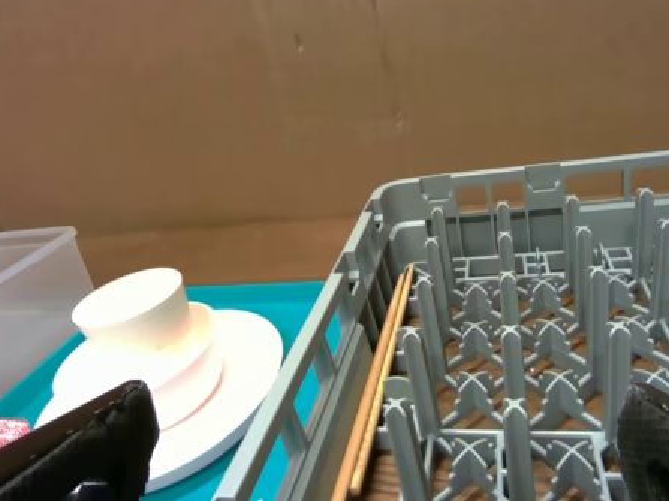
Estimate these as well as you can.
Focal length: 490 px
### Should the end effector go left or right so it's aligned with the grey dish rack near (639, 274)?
Looks like right.

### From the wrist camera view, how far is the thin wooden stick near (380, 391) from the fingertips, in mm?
About 239 mm straight-line.

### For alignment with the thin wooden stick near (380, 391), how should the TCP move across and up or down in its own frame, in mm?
Shift 4 mm left and 161 mm down.

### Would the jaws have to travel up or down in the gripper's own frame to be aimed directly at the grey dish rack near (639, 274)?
Move the gripper down.

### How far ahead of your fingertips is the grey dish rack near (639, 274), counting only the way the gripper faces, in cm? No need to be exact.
The grey dish rack near (639, 274): 27 cm.

